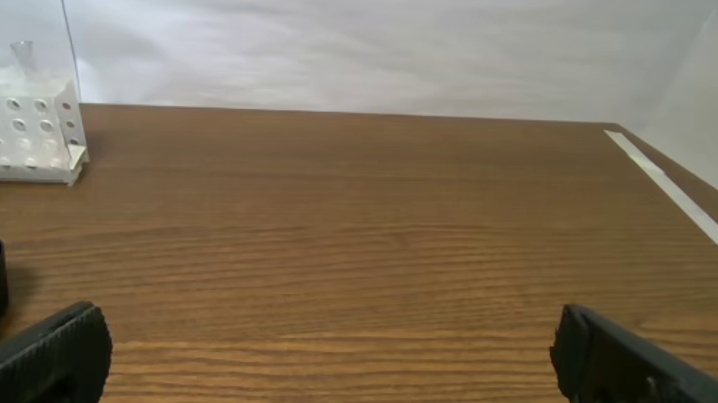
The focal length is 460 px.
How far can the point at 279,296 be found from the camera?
0.343 meters

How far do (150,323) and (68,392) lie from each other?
23.9 cm

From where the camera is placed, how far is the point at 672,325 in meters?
0.378

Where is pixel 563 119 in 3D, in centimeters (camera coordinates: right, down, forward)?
(30.7, -12.4, 71.3)

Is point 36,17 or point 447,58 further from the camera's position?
point 447,58

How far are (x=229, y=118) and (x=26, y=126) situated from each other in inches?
9.29

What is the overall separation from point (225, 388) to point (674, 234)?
46.7cm

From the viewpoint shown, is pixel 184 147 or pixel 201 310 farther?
pixel 184 147

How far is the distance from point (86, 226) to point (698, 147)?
770 millimetres

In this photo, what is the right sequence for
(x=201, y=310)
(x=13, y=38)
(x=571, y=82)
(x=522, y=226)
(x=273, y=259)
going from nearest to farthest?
(x=201, y=310), (x=273, y=259), (x=522, y=226), (x=13, y=38), (x=571, y=82)

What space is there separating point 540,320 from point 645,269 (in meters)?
0.145

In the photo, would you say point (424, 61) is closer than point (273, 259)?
No

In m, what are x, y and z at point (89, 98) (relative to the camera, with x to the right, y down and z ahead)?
(-0.340, -0.130, 0.559)

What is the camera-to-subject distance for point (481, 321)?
35.1cm

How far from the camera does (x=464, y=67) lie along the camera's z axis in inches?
24.89

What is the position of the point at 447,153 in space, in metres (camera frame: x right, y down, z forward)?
(0.109, -0.060, 0.582)

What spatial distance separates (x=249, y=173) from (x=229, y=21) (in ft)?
0.653

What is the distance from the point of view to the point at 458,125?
66.0 centimetres

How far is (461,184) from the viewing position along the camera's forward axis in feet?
1.713

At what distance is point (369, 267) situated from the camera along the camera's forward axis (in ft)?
1.263

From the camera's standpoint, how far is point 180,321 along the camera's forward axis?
1.014 feet

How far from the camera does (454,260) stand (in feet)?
1.338

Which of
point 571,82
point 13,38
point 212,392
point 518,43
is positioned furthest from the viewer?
point 571,82
